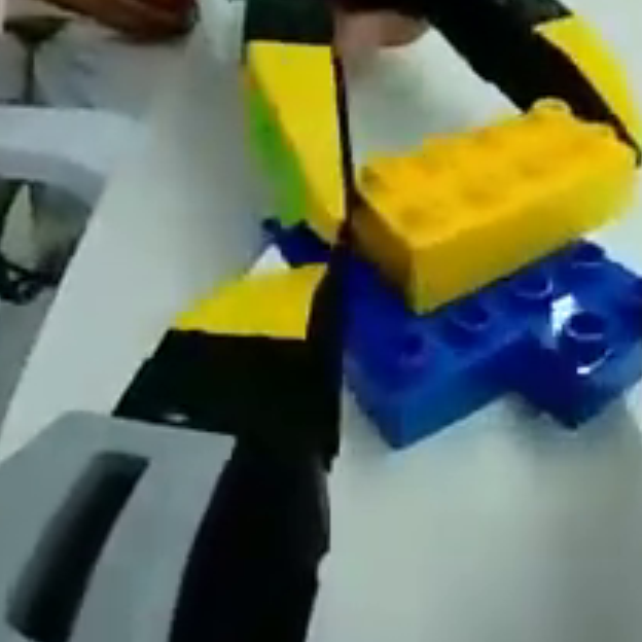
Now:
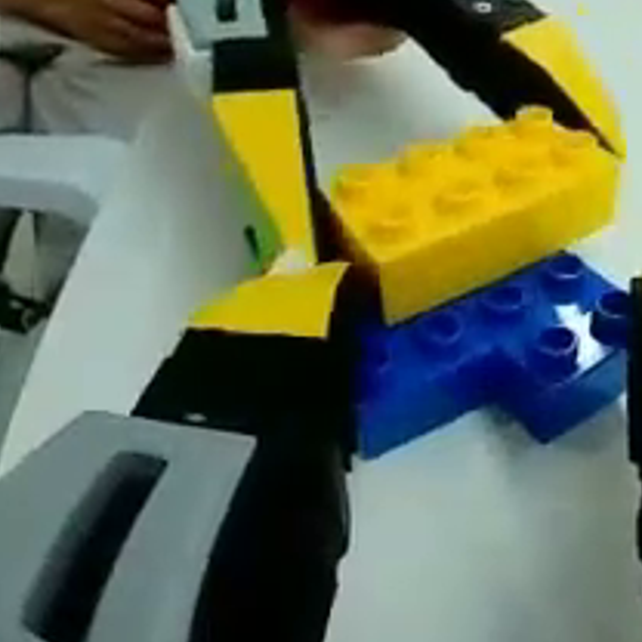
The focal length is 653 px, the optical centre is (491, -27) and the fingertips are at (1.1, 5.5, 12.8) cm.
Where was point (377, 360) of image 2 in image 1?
[407, 348]
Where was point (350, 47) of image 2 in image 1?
[374, 35]
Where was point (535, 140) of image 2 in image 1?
[555, 132]
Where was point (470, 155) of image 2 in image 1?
[493, 146]
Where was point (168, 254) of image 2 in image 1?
[172, 233]
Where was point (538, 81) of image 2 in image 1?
[565, 75]
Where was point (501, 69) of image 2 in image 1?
[527, 62]
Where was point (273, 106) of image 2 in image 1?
[315, 69]
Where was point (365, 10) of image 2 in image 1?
out of view
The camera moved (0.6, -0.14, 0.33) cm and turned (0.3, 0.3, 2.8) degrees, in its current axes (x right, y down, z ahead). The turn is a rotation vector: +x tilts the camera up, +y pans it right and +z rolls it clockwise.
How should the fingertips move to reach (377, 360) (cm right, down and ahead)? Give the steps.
Match in image 1: (407, 348)
Lens distortion: too large to triangulate
Depth ~ 10.2 cm
Right of the camera ~ -2.1 cm
Down from the camera ~ 7.0 cm
From the fingertips = (right, down, depth) - fingertips = (-2.1, 7.0, 10.2) - (1.1, 5.5, 12.8) = (-3.2, 1.5, -2.6) cm
Would the fingertips close on that exact spot? maybe
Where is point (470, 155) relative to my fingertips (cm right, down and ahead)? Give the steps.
Match in image 1: (493, 146)
Lens distortion: small
Corrected for the turn = (493, 146) rotated by (-0.3, -0.3, -2.8) degrees = (498, 149)
Shift in x = 498 - 470 = 28 px
Pixels from centre = 498 - 491 = 7 px
Depth = (focal length * move right - pixels from centre * move ahead) / shift = (653 * 0.6 - 7 * 0.33) / 28 = (391.8 - 2.31) / 28 = 389.49 / 28 = 13.9 cm
Right of the camera = (x - centre x) * depth / focal length = (470 - 491) * 13.9 / 653 = -0.4 cm
Down from the camera = (y - centre y) * depth / focal length = (155 - (-27)) * 13.9 / 653 = 3.9 cm
From the fingertips = (right, down, depth) - fingertips = (-0.4, 3.9, 13.9) - (1.1, 5.5, 12.8) = (-1.5, -1.6, 1.1) cm
Would the fingertips close on that exact spot? maybe
